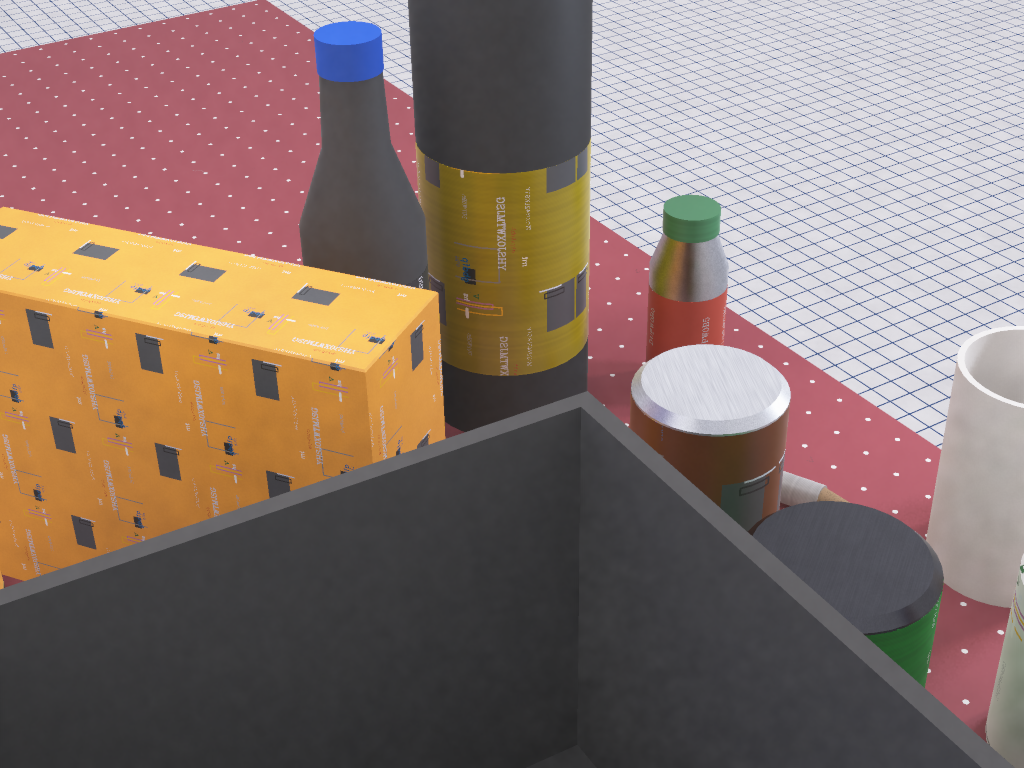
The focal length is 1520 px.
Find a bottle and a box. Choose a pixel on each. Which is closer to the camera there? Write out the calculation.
Bottle: pixel (687, 278), depth ≈ 79.1 cm
Box: pixel (188, 384), depth ≈ 60.5 cm
Depths: 60.5 < 79.1
Closer to the camera: box
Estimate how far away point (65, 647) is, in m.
0.468
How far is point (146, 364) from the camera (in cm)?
60.9
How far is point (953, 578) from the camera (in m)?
0.701
